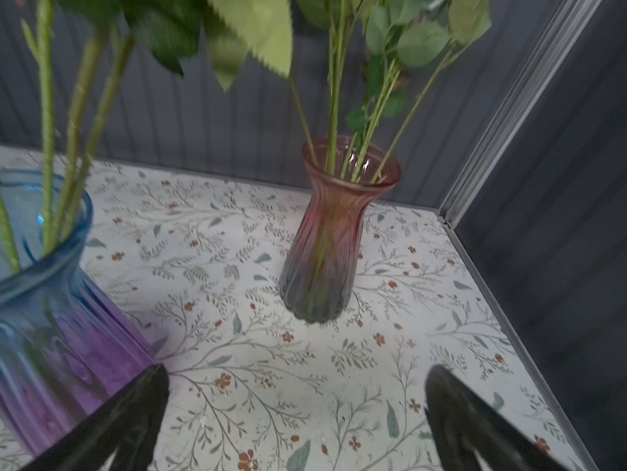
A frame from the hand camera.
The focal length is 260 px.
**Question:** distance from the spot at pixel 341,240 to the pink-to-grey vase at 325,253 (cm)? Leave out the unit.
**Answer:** 2.4

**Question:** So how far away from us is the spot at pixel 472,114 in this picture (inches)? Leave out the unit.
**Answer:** 21.7

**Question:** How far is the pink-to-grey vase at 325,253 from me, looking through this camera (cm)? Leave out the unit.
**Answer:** 29.9

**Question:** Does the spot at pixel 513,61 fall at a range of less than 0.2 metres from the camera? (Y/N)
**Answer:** N

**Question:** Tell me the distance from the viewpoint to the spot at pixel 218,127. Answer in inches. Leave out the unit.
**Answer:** 21.5

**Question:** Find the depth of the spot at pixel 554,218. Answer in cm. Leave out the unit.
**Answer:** 44.8

